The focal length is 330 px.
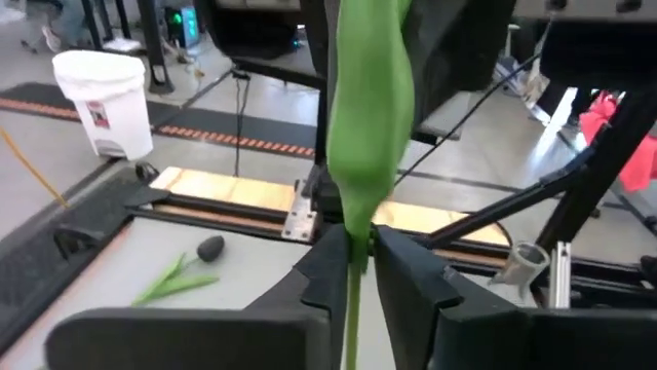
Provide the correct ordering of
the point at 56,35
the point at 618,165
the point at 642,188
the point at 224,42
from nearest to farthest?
the point at 224,42
the point at 618,165
the point at 642,188
the point at 56,35

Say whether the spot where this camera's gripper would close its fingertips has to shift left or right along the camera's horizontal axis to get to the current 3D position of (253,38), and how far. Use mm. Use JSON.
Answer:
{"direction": "left", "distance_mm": 50}

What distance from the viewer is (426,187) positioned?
233.4cm

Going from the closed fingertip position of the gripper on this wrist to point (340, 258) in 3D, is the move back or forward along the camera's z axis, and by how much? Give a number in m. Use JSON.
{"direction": "back", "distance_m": 0.028}

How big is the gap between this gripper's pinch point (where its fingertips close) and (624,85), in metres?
0.112

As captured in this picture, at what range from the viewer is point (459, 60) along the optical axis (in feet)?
0.395

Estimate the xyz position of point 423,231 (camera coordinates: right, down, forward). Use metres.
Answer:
(0.176, 0.083, 0.635)

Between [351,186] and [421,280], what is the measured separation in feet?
0.096

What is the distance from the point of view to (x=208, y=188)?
68.0 centimetres

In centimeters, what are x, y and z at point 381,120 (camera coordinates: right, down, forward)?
(1.2, -1.6, 8.0)

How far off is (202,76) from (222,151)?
5.349ft

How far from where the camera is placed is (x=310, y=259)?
0.081 meters

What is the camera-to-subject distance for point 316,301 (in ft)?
0.202

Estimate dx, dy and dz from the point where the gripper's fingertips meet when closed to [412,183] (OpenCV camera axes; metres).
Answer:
(0.561, -0.052, 2.245)

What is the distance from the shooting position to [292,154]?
238.6 centimetres

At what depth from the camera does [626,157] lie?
1.375 ft

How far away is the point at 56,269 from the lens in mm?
509

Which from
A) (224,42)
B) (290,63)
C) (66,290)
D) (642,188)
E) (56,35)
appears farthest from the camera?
(56,35)

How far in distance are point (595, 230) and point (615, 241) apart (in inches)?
4.30

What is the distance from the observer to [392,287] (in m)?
0.087

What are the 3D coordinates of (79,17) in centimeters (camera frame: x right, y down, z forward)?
(-268.8, -181.5, 351.7)

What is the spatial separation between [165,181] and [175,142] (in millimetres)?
1937

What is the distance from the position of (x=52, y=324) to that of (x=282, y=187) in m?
0.423

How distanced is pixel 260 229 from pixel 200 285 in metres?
0.134

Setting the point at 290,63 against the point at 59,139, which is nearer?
the point at 290,63

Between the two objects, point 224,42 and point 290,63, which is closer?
point 224,42

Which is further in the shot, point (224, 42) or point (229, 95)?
point (229, 95)
